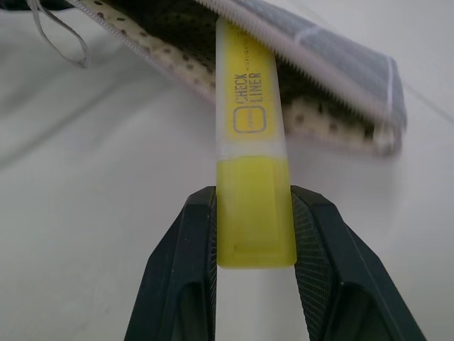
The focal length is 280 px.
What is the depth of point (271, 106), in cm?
10.2
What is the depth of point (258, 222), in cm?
8.5
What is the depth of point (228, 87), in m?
0.106
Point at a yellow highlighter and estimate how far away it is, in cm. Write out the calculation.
Position in the image: (252, 177)
Edges: (216, 143), (284, 142)
Apparent span = sqrt((284 - 216)^2 + (143 - 142)^2) = 68 px
Real span: about 2.4 cm
Depth = focal length * real span / apparent span = 280 * 2.4 / 68 = 9.9 cm
